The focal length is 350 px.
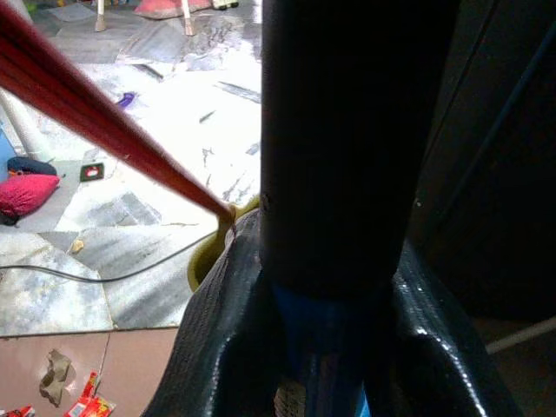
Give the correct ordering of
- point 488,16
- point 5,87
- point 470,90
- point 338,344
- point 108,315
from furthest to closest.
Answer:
point 108,315
point 470,90
point 488,16
point 5,87
point 338,344

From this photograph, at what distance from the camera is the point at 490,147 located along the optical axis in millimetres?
539

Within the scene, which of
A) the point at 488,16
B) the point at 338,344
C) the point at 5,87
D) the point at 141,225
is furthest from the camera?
the point at 141,225

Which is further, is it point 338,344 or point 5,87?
point 5,87

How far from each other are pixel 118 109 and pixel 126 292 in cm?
85.7

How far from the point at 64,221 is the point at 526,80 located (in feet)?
3.903

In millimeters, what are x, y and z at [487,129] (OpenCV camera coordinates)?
(307, -110, 516)

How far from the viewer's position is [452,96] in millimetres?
479

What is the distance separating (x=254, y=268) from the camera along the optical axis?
6.5 cm

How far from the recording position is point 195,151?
1312 mm

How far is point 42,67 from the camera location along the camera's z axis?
0.444 feet

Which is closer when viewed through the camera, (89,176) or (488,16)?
(488,16)

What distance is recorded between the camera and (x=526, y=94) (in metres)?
0.472

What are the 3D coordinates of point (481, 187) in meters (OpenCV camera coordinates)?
(0.345, -0.030, 0.598)

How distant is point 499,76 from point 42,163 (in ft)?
4.332

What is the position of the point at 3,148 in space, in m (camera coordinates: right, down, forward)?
(-0.902, -0.184, 1.143)

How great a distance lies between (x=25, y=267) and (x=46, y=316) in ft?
0.602

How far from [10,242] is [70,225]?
0.162 meters

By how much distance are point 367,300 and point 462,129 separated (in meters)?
0.539

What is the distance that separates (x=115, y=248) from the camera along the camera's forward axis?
1.026 meters

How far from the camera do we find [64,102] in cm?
15.7

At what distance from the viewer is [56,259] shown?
39.08 inches
